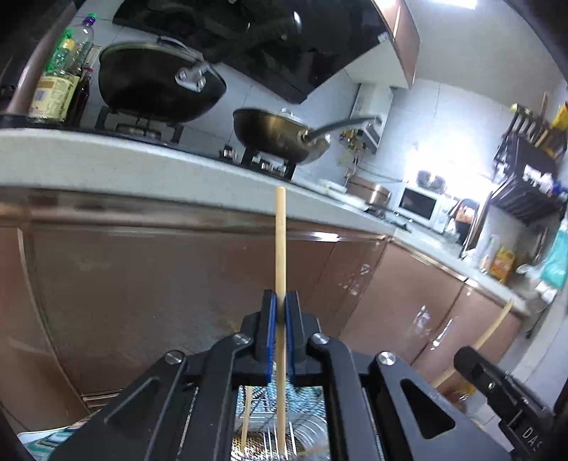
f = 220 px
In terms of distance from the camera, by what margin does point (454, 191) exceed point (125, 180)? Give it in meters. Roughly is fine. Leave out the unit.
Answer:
0.99
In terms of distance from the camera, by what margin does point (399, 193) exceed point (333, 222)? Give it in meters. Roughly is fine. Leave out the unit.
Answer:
0.96
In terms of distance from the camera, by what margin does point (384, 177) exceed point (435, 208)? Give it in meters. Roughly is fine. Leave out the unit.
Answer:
0.27
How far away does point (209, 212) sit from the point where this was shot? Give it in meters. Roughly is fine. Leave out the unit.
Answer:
0.24
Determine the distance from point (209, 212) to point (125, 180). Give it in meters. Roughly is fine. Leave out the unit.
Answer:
0.10
